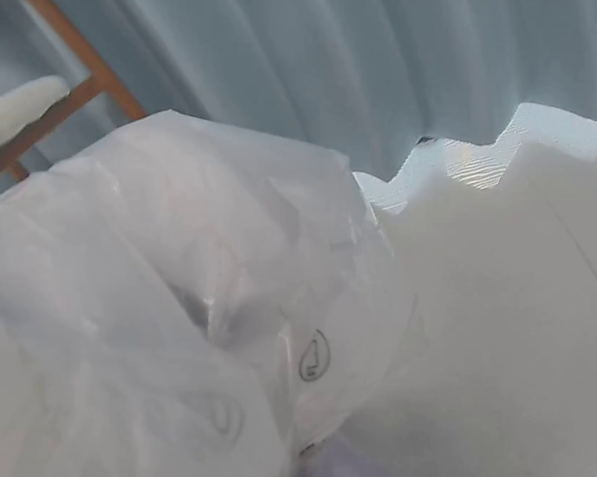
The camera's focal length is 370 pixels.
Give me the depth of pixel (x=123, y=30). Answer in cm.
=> 55.1 centimeters
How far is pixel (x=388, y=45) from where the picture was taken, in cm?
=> 57.9 centimeters
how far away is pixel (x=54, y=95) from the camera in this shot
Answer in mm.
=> 360 millimeters
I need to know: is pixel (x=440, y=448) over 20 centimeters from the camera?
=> yes
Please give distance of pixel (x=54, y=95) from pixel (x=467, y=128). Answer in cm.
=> 60.3 centimeters
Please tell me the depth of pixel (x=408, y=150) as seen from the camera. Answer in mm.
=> 666 millimeters
